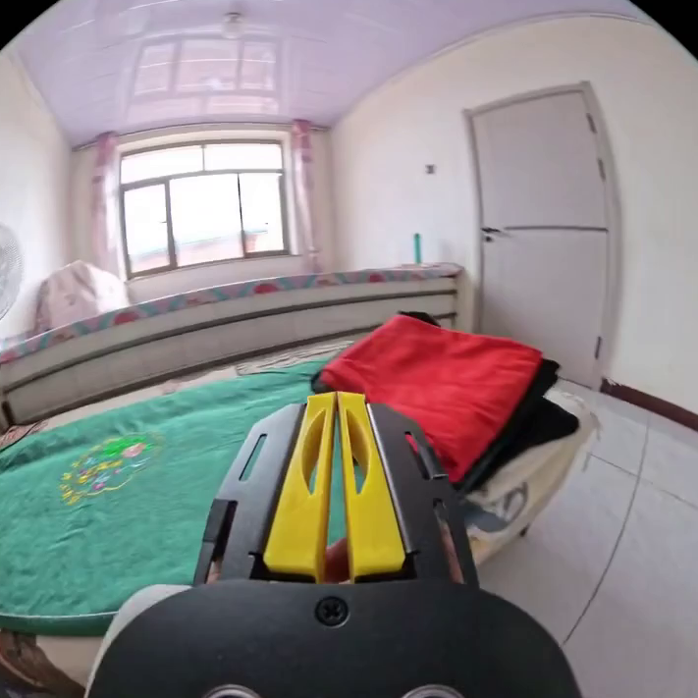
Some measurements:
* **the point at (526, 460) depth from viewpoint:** 1.2ft
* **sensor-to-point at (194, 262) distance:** 12.4ft
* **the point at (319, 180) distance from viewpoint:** 14.2ft
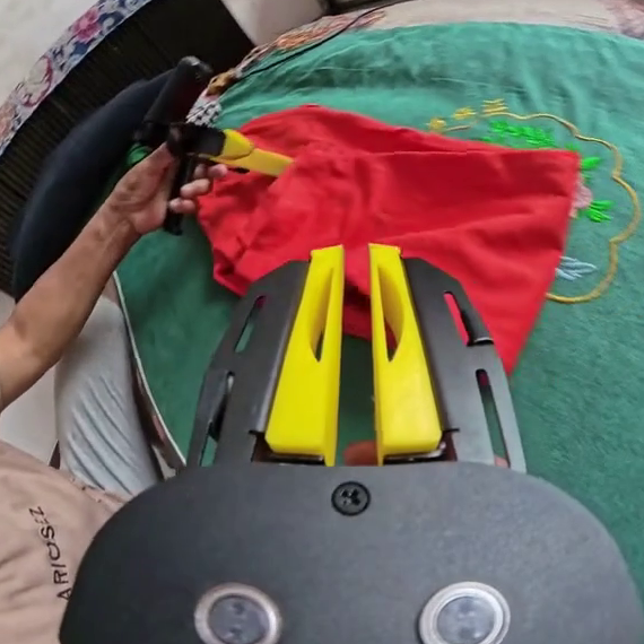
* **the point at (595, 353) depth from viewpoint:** 0.7ft
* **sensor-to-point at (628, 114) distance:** 0.7ft
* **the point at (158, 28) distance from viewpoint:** 2.8ft
